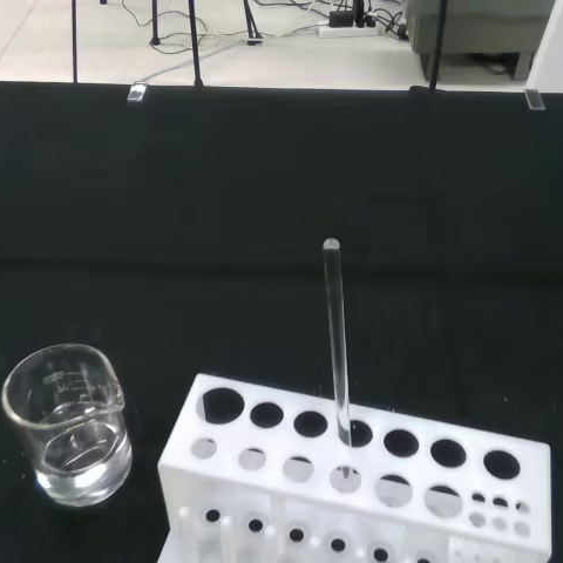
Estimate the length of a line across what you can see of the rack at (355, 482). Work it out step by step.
Physical span ≈ 23.0 cm
Edge pixels: (158, 468), (549, 468)
Apparent span = 549 − 158 = 391 px
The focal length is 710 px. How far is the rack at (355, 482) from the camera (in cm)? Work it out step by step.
Depth = focal length × physical span / apparent span = 710 × 23.0 / 391 = 41.8 cm
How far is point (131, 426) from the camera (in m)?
0.547
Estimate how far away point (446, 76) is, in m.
2.370
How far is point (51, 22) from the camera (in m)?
2.686
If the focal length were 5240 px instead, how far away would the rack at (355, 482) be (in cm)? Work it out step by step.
Depth = focal length × physical span / apparent span = 5240 × 23.0 / 391 = 308.2 cm
